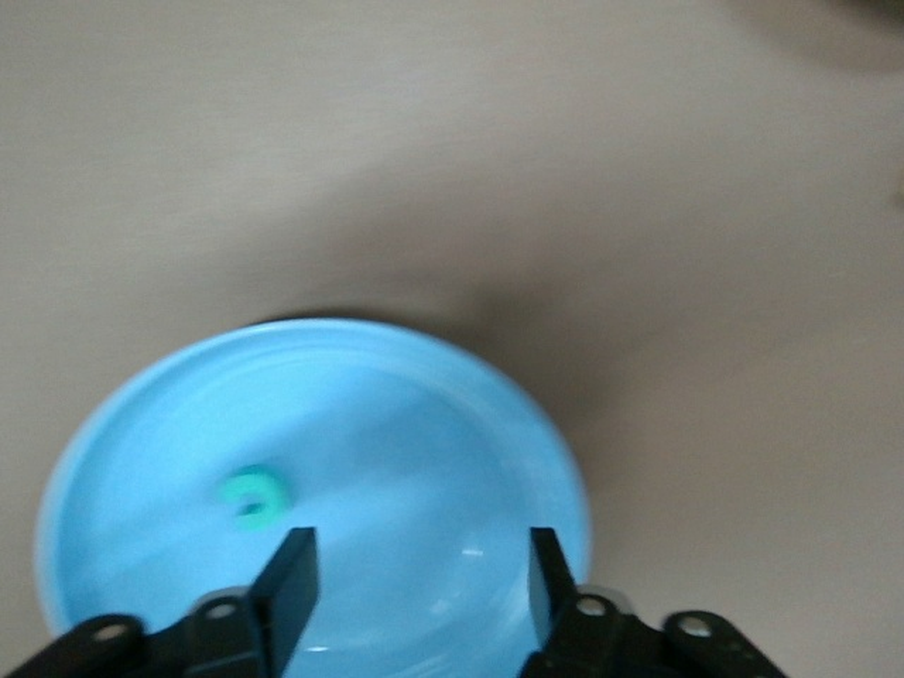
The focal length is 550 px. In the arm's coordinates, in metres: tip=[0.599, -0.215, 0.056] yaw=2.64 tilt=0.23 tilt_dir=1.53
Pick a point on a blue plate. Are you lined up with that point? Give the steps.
Blue plate: pixel (372, 434)
Where the gripper would land: (415, 462)
Gap right in the picture ~ -0.016 m
Gap up in the picture ~ 0.013 m
Picture right, in the arm's axes = (cos(yaw), sin(yaw)) = (cos(2.64), sin(2.64)) = (-0.877, 0.481)
Picture up, in the arm's axes = (-sin(yaw), cos(yaw)) = (-0.481, -0.877)
Move = gap right * picture right + gap up * picture up = -0.016 * (-0.877, 0.481) + 0.013 * (-0.481, -0.877) = (0.008, -0.019) m
New position = tip + move = (0.599, -0.215) + (0.008, -0.019) = (0.607, -0.234) m
Distance to move = sqrt(0.008**2 + (-0.019)**2) = 0.021 m
Lined up (within 0.02 m)? 0.021 >= 0.02, so no
